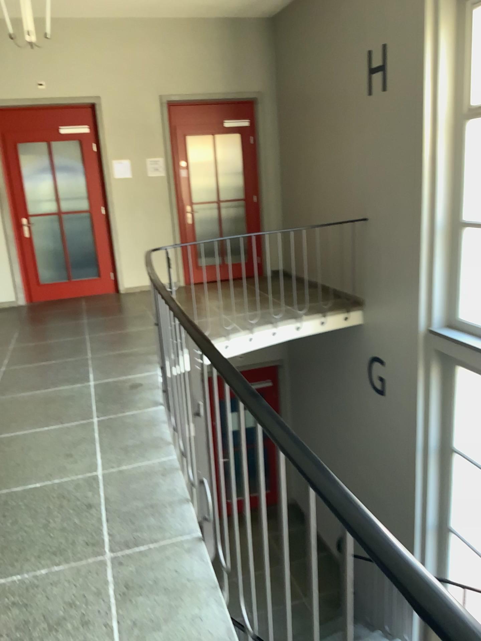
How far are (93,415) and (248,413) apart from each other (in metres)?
2.35

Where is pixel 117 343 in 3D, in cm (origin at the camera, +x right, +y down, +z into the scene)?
(-113, 22, 493)

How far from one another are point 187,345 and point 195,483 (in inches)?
24.7

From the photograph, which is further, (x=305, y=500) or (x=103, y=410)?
(x=103, y=410)

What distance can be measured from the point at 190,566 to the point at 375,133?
4.18m

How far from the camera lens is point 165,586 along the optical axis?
1952mm

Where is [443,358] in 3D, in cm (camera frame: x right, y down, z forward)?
(174, 34, 462)

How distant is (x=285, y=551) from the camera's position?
3.80 feet

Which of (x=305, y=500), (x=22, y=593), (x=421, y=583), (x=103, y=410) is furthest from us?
(x=103, y=410)

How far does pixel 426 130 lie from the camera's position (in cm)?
436

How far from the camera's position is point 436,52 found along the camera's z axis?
13.8 feet

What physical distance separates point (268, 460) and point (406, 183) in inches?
157

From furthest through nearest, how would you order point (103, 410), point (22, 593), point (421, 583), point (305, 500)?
point (103, 410) > point (22, 593) > point (305, 500) > point (421, 583)

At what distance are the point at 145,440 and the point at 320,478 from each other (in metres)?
2.28

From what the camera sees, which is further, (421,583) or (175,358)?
(175,358)

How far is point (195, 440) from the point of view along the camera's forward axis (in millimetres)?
2131

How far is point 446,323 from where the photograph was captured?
4.72 meters

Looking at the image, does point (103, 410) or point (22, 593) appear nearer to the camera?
point (22, 593)

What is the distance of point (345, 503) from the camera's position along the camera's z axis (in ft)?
2.75

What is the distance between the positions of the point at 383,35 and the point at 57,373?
3.96 meters

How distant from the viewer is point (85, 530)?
7.50 ft

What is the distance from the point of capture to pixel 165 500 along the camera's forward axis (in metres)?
2.46

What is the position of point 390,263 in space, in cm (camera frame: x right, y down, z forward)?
(137, -51, 495)
